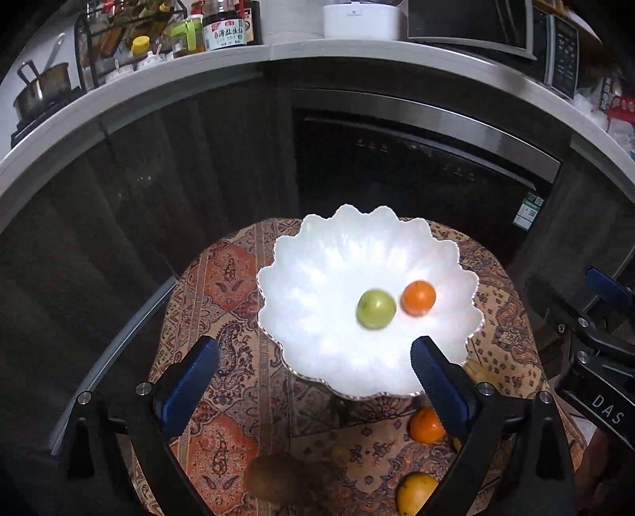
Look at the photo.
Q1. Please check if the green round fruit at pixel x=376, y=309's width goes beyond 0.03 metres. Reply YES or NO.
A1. YES

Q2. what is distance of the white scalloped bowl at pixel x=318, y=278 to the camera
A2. roughly 35.4 centimetres

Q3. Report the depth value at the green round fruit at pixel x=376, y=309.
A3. roughly 28.9 centimetres

